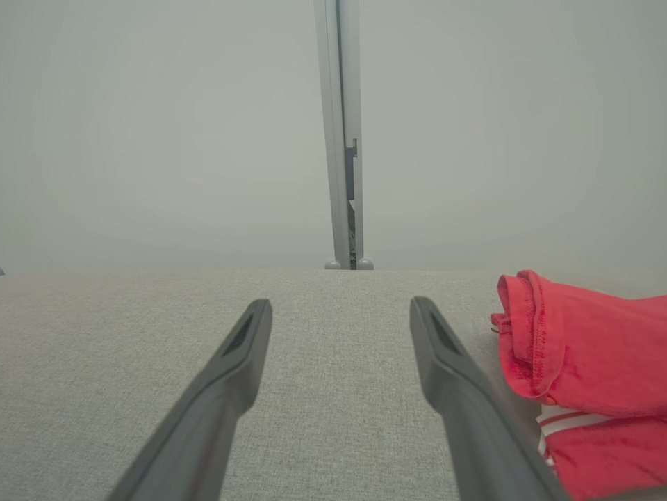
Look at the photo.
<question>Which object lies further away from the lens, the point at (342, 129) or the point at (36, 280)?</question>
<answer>That would be the point at (342, 129).</answer>
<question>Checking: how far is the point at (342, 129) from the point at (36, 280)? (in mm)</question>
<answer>Just about 597 millimeters.</answer>
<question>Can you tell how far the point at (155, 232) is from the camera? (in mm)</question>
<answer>832 millimeters, roughly.</answer>
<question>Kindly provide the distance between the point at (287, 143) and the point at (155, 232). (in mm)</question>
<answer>Roughly 396 millimeters.</answer>
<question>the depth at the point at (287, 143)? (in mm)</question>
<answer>Close to 716 millimeters.</answer>
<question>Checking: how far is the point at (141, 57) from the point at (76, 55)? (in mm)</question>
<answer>It's about 138 millimeters.</answer>
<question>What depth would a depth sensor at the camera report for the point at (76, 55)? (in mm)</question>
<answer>Somewhere near 691 millimeters.</answer>
